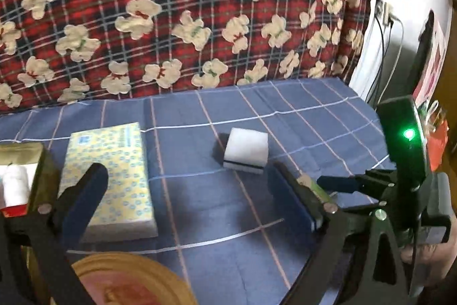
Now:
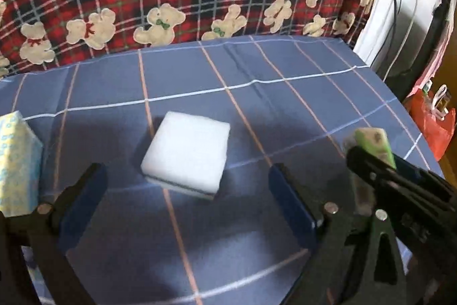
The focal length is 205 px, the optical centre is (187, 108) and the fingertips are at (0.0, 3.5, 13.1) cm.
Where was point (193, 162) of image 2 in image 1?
[252, 152]
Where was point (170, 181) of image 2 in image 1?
[242, 163]
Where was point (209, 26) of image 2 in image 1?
[242, 75]
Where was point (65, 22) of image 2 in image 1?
[145, 65]
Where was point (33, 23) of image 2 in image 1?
[120, 62]
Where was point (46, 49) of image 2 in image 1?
[124, 83]
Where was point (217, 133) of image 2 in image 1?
[262, 138]
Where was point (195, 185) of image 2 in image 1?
[255, 163]
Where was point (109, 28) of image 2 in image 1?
[175, 73]
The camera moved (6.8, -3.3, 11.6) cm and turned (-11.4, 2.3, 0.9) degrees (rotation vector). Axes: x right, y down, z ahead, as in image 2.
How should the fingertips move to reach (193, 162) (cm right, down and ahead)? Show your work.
Same point in image 1: (252, 152)
Lens distortion: small
With the camera's turn undone = (252, 152) rotated by (11.4, -2.3, -0.9) degrees = (242, 109)
Parallax in y = 109 − 162 = -53 px
Pixels from centre = 109 − 108 = 1 px
Depth = (focal length × move down − pixels from centre × move ahead) / parallax = (205 × (-3.3) − 1 × 11.6) / (-53) = (-676.5 − 11.6) / (-53) = -688.1 / (-53) = 13.0 cm
Right of the camera = (x − centre x) × depth / focal length = (193 − 187) × 13.0 / 205 = 0.4 cm
Down from the camera = (y − centre y) × depth / focal length = (162 − 108) × 13.0 / 205 = 3.4 cm
From the fingertips = (right, down, depth) − fingertips = (0.4, 3.4, 13.0) − (0.0, 3.5, 13.1) = (0.4, -0.1, -0.1) cm
Is that point where the fingertips would close? yes
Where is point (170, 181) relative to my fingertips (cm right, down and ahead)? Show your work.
Same point in image 1: (242, 163)
Lens distortion: small
With the camera's turn undone = (242, 163) rotated by (11.4, -2.3, -0.9) degrees = (232, 120)
Parallax in x = 232 − 170 = 62 px
Pixels from centre = 232 − 187 = 45 px
Depth = (focal length × move right − pixels from centre × move ahead) / parallax = (205 × 6.8 − 45 × 11.6) / 62 = (1394 − 522) / 62 = 872 / 62 = 14.1 cm
Right of the camera ≈ -1.2 cm
Down from the camera ≈ 5.2 cm
From the fingertips = (right, down, depth) − fingertips = (-1.2, 5.2, 14.1) − (0.0, 3.5, 13.1) = (-1.2, 1.7, 1.0) cm
Is that point where the fingertips would close? no
